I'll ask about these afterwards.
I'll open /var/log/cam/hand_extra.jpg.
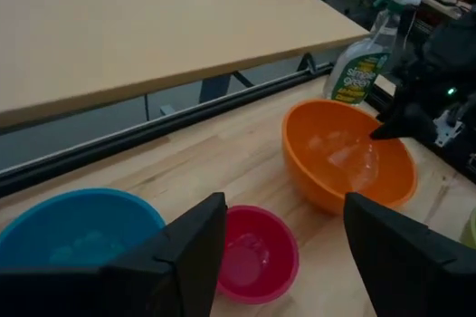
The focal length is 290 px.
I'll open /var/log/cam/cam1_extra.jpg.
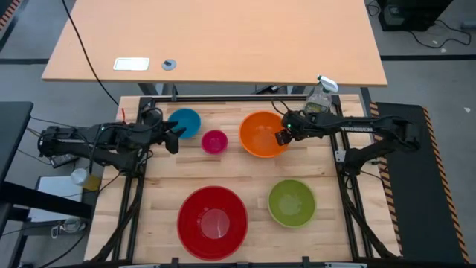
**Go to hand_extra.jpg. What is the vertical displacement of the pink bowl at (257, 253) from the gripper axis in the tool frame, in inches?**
7.7 down

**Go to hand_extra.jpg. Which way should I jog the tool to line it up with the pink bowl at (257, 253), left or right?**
left

